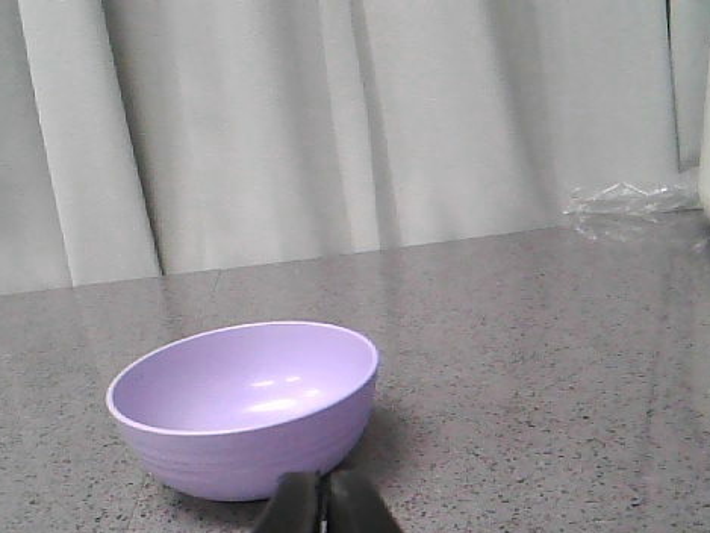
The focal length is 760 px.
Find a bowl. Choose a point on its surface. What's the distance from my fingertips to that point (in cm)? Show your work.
Where the fingertips would meet: at (327, 530), depth ≈ 12.0 cm
Bowl: at (227, 409), depth ≈ 42.2 cm
Forward = object depth − fingertip depth = 42.2 − 12.0 = 30.2 cm
Right of the fingertips ≈ -5.6 cm
Down from the fingertips ≈ 0.8 cm
Total distance = √(forward² + right² + down²) = √(30.2² + (-5.6)² + 0.8²) = 30.7 cm
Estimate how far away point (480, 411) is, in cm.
43.0
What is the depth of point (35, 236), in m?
0.797
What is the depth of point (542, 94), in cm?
78.8
